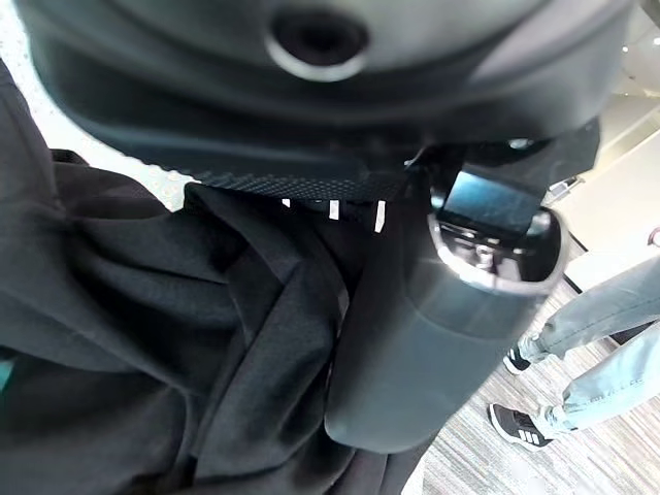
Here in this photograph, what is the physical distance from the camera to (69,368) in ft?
0.37

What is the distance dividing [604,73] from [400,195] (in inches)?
1.71

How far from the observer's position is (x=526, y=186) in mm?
61

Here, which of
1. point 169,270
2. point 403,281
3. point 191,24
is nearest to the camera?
point 191,24

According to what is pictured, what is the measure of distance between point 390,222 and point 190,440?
90mm

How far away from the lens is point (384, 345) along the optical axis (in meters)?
0.08

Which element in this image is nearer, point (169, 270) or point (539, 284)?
point (539, 284)

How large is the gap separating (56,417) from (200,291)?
77mm

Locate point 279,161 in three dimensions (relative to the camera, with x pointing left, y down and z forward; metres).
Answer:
(0.013, -0.020, 0.064)

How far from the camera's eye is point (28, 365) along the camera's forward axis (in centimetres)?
11.3

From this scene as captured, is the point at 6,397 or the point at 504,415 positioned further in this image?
the point at 504,415

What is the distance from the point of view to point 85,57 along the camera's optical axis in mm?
47

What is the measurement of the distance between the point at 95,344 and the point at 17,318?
0.087ft

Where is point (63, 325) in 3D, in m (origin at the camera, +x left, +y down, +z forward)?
(0.095, 0.022, 0.105)

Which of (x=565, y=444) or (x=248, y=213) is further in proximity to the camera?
(x=565, y=444)

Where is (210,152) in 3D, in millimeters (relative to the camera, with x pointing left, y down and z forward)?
(26, -21, 62)

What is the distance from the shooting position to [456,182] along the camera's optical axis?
64 millimetres

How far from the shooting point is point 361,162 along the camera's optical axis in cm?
6.6

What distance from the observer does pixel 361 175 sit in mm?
70

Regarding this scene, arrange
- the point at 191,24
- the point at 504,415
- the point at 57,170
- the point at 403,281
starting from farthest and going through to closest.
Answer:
1. the point at 504,415
2. the point at 57,170
3. the point at 403,281
4. the point at 191,24

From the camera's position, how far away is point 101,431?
0.10 meters

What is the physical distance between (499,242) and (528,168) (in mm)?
16

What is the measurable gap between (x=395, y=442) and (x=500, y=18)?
0.334 feet
